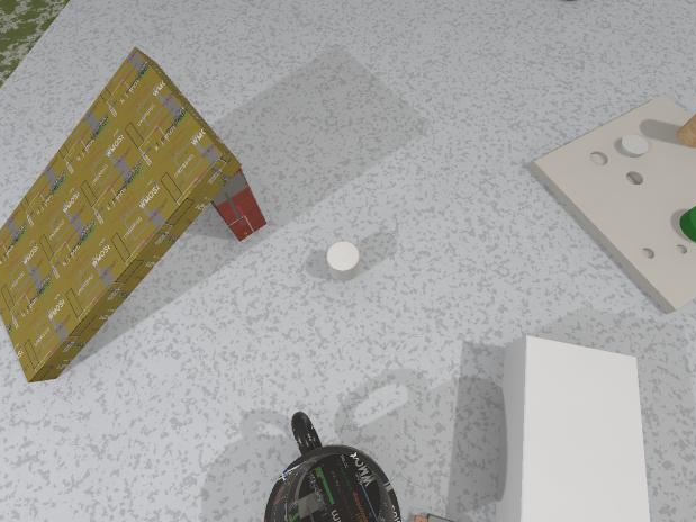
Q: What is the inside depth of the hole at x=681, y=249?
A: 0.3 cm
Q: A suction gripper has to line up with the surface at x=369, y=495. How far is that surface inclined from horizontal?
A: 0 deg
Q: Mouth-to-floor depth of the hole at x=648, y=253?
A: 0.4 cm
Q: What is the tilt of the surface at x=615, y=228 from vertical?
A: 90 deg
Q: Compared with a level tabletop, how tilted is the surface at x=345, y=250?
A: 0 deg
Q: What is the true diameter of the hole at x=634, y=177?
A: 1.7 cm
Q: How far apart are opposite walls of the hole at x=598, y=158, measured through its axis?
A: 1.9 cm
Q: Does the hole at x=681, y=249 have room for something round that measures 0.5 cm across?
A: yep
